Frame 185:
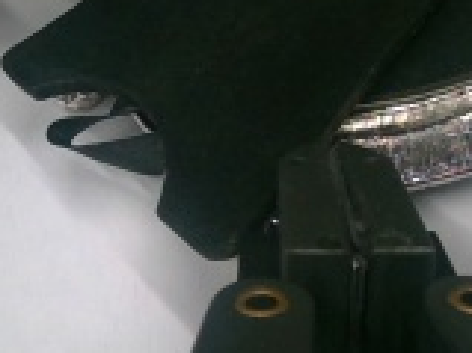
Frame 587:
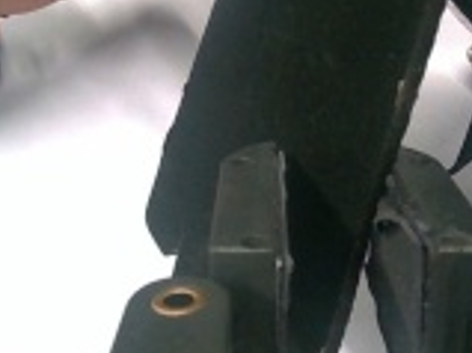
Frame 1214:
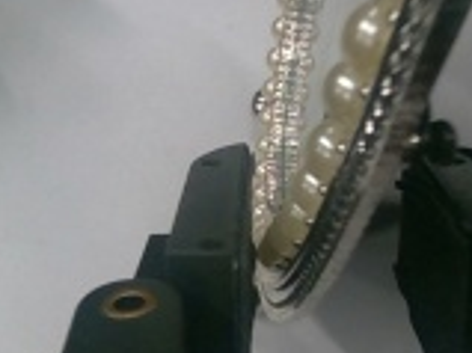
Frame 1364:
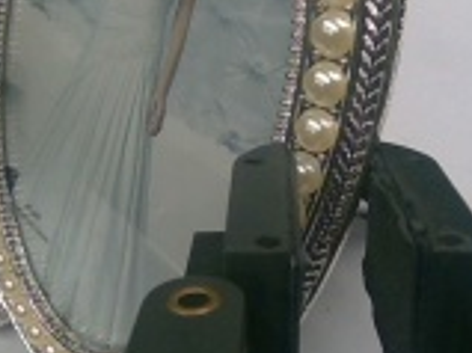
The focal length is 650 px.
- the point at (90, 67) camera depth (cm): 16.2
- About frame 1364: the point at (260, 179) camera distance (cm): 8.9
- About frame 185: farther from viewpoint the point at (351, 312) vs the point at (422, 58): point at (422, 58)
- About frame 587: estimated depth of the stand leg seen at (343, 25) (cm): 8.7
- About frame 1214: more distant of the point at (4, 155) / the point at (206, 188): point at (4, 155)
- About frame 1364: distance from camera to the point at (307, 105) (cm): 10.2
